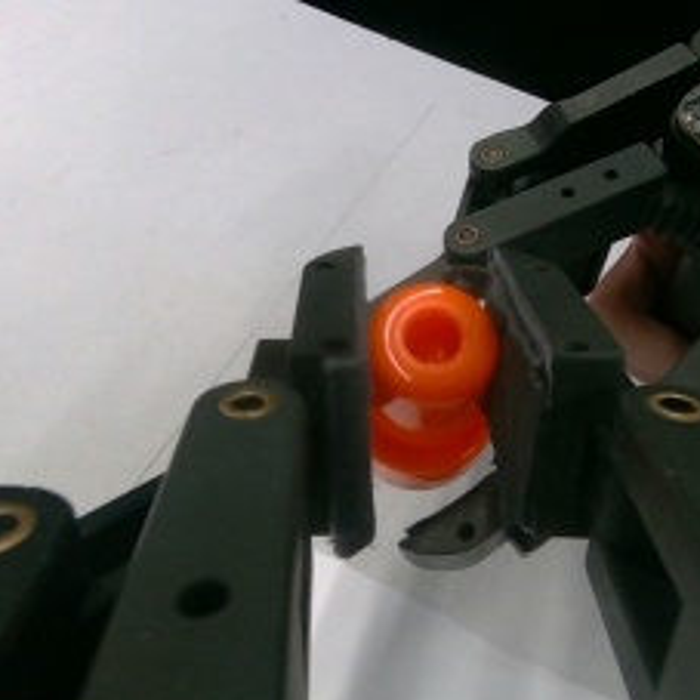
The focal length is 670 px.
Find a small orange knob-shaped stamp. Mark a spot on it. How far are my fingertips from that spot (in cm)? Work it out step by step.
Where the fingertips would meet: pixel (408, 341), depth: about 10.8 cm
Small orange knob-shaped stamp: pixel (430, 325), depth: about 10.5 cm
Forward = object depth - fingertip depth = 10.5 - 10.8 = -0.3 cm
Right of the fingertips: about 0.3 cm
Down from the fingertips: about -0.2 cm
Total distance = sqrt(forward^2 + right^2 + down^2) = sqrt((-0.3)^2 + 0.3^2 + (-0.2)^2) = 0.5 cm
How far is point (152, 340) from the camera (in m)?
0.23
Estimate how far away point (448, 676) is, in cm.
18.2
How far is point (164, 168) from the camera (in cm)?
29.4
